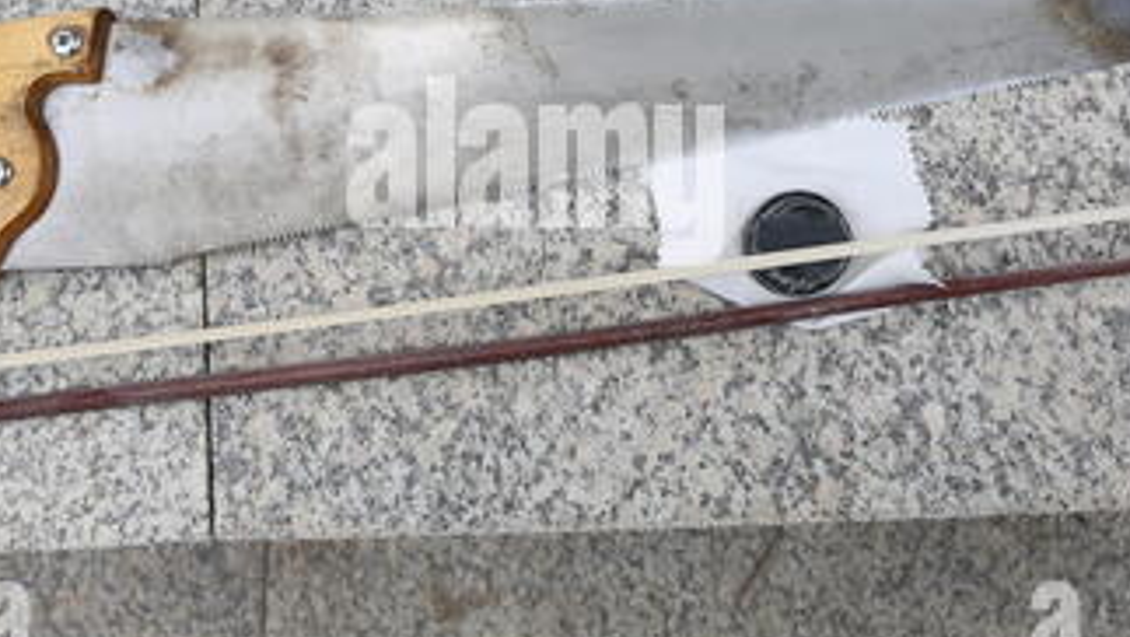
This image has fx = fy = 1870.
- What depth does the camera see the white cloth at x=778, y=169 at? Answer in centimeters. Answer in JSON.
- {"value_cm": 83.2}
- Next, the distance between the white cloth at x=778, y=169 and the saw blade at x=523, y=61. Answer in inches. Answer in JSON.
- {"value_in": 4.9}
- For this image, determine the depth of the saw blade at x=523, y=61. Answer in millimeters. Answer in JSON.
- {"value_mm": 844}
